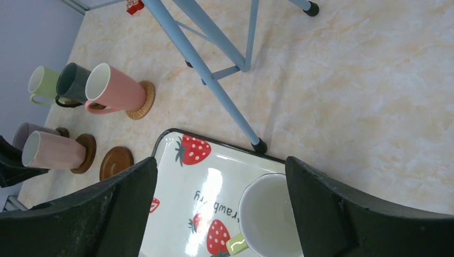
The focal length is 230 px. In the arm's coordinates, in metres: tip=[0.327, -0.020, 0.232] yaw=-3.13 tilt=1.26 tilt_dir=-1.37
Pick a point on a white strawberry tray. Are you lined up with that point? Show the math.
White strawberry tray: at (209, 169)
Going straight down, the gripper lands at: (271, 180)
Gap right in the picture ~ -0.150 m
Gap up in the picture ~ 0.039 m
Picture right, in the arm's axes = (cos(yaw), sin(yaw)) = (cos(-3.13), sin(-3.13)) = (-1.000, -0.012)
Picture up, in the arm's axes = (-sin(yaw), cos(yaw)) = (0.012, -1.000)
Move = gap right * picture right + gap up * picture up = -0.150 * (-1.000, -0.012) + 0.039 * (0.012, -1.000) = (0.150, -0.037) m
Goal = tip + move = (0.327, -0.020) + (0.150, -0.037) = (0.477, -0.057) m
Length of the move = sqrt(0.150**2 + (-0.037)**2) = 0.154 m
Lined up (within 0.02 m)? 0.154 >= 0.02, so no
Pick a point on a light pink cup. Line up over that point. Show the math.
Light pink cup: at (114, 90)
Going straight down, the gripper lands at: (271, 180)
Gap right in the picture ~ -0.323 m
Gap up in the picture ~ 0.197 m
Picture right, in the arm's axes = (cos(yaw), sin(yaw)) = (cos(-3.13), sin(-3.13)) = (-1.000, -0.012)
Picture up, in the arm's axes = (-sin(yaw), cos(yaw)) = (0.012, -1.000)
Move = gap right * picture right + gap up * picture up = -0.323 * (-1.000, -0.012) + 0.197 * (0.012, -1.000) = (0.325, -0.193) m
Goal = tip + move = (0.327, -0.020) + (0.325, -0.193) = (0.652, -0.213) m
Length of the move = sqrt(0.325**2 + (-0.193)**2) = 0.378 m
Lined up to begin with (within 0.02 m)? 0.378 >= 0.02, so no
